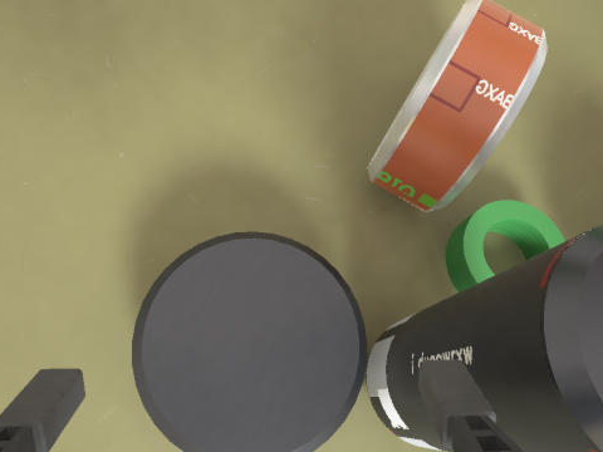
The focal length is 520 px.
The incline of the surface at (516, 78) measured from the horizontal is 14 degrees.
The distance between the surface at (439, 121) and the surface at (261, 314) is 93 mm.
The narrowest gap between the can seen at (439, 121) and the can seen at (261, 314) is 40 mm.
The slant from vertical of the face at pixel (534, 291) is 0 degrees.
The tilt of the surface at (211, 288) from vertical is 90 degrees.
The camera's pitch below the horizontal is 69 degrees.
